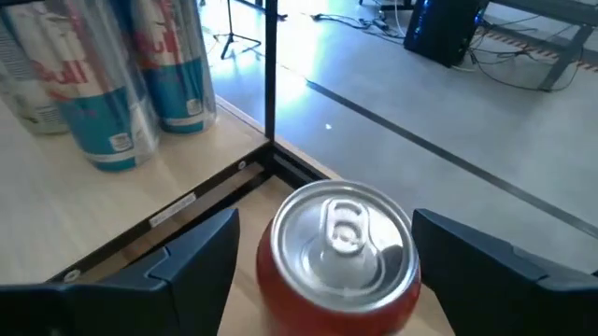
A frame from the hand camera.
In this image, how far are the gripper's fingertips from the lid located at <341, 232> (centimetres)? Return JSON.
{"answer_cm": 0.5}
